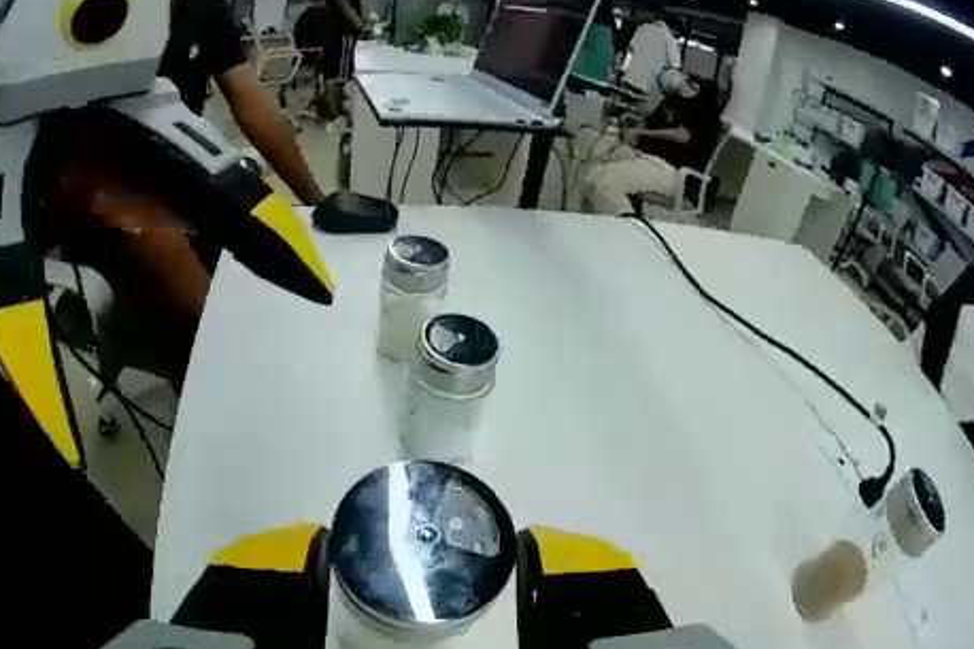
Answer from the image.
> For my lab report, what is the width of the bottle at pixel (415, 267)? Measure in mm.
roughly 41 mm
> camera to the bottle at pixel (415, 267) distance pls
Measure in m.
roughly 0.292 m
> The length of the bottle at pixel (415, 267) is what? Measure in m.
roughly 0.094 m
